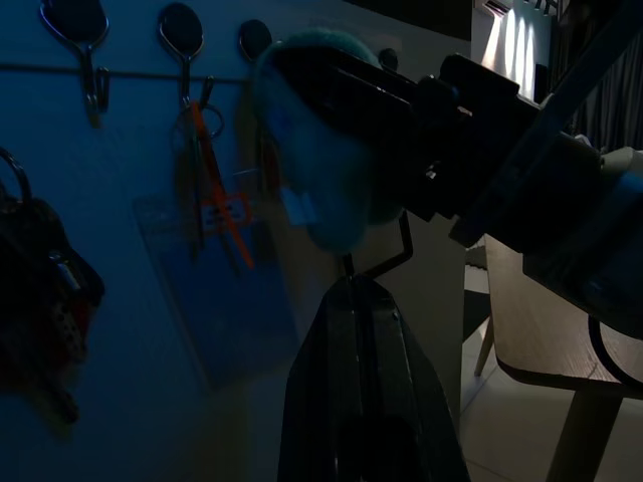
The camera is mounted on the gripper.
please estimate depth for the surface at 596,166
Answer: 13.5 centimeters
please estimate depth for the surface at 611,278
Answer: 13.4 centimeters
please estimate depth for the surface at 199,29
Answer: 18.9 centimeters
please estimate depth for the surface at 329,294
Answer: 9.7 centimeters
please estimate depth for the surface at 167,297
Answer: 20.3 centimeters
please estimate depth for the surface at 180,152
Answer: 19.5 centimeters
